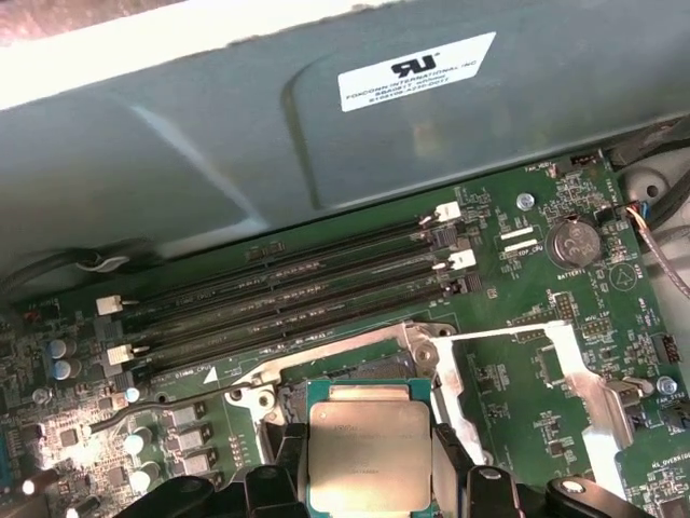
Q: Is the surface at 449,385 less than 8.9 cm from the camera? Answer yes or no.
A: no
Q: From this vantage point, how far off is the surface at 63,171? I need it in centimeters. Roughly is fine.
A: ~9 cm
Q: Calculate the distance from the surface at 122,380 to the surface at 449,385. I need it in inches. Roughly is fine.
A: ~5 in
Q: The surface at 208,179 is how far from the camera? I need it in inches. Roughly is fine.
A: ~5 in
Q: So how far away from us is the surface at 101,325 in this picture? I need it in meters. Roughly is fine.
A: ~0.18 m
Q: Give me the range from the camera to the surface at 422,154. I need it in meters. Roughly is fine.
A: ~0.14 m
